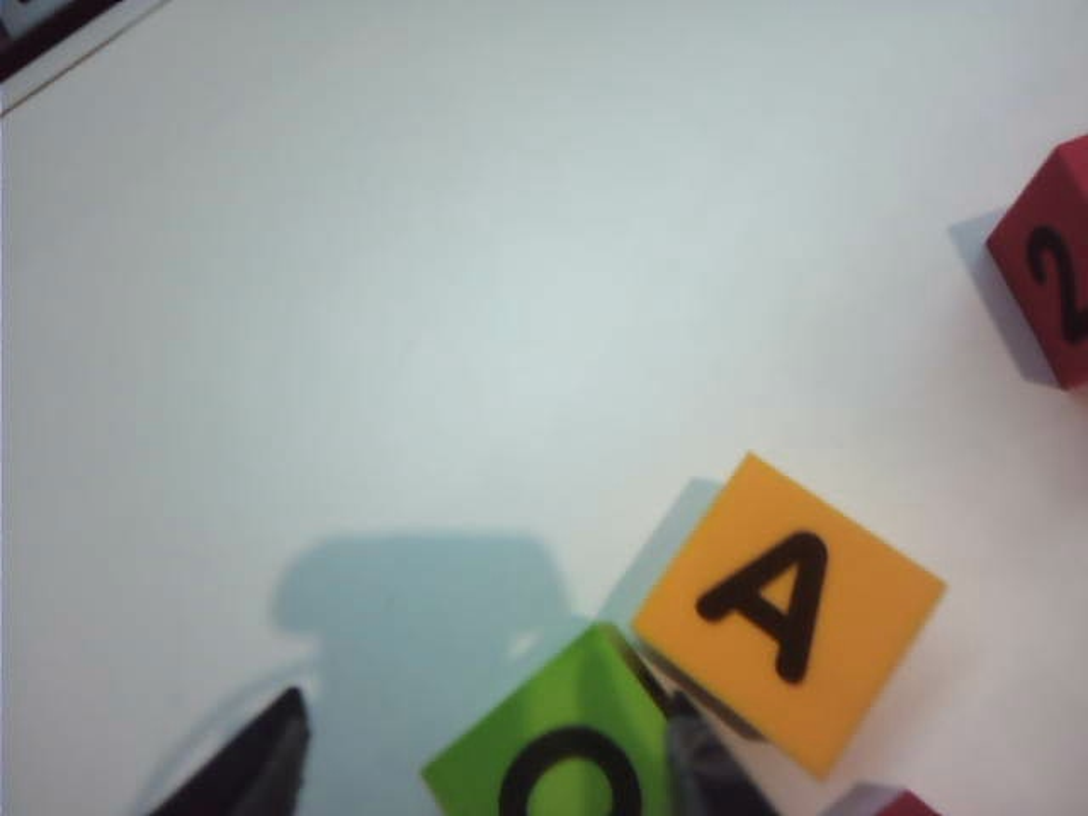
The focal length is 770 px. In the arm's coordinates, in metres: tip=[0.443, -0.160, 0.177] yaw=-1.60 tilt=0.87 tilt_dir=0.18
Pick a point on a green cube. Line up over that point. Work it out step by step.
Green cube: pixel (561, 755)
Spot straight below the gripper: (600, 705)
Offset right in the image ≈ -0.009 m
Offset up in the image ≈ -0.010 m
Image right, in the arm's axes = (cos(yaw), sin(yaw)) = (cos(-1.60), sin(-1.60)) = (-0.029, -1.000)
Image up, in the arm's axes = (-sin(yaw), cos(yaw)) = (1.000, -0.029)
Move = offset right × image right + offset up × image up = -0.009 × (-0.029, -1.000) + (-0.010) × (1.000, -0.029) = (-0.010, 0.009) m
New position = tip + move = (0.443, -0.160) + (-0.010, 0.009) = (0.433, -0.151) m
Length of the move = √((-0.010)² + 0.009²) = 0.013 m
Lined up before moving (within 0.02 m)? 0.013 < 0.02, so yes
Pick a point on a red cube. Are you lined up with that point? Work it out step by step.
Red cube: pixel (1053, 262)
Spot straight below the gripper: (600, 705)
Offset right in the image ≈ 0.117 m
Offset up in the image ≈ 0.112 m
Image right, in the arm's axes = (cos(yaw), sin(yaw)) = (cos(-1.60), sin(-1.60)) = (-0.029, -1.000)
Image up, in the arm's axes = (-sin(yaw), cos(yaw)) = (1.000, -0.029)
Move = offset right × image right + offset up × image up = 0.117 × (-0.029, -1.000) + 0.112 × (1.000, -0.029) = (0.109, -0.120) m
New position = tip + move = (0.443, -0.160) + (0.109, -0.120) = (0.552, -0.280) m
Length of the move = √(0.109² + (-0.120)²) = 0.162 m
Lined up (within 0.02 m)? 0.162 ≥ 0.02, so no
